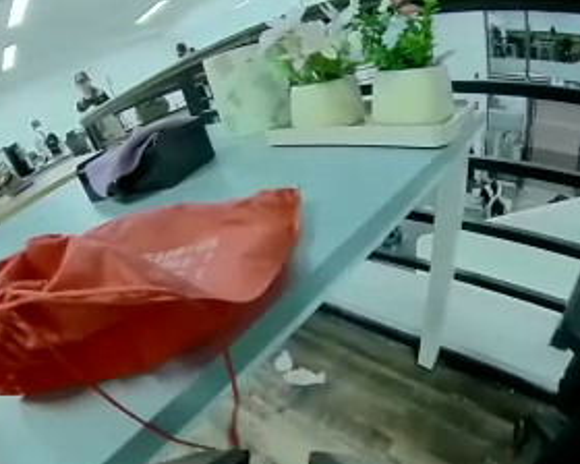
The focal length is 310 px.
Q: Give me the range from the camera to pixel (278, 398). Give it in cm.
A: 90.5 centimeters
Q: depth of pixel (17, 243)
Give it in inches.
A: 20.9 inches
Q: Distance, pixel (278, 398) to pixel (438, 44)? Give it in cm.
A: 97.3 centimeters
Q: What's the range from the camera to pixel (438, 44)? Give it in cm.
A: 36.2 centimeters
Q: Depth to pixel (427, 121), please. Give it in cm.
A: 39.3 centimeters
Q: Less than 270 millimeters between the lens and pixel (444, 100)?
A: no
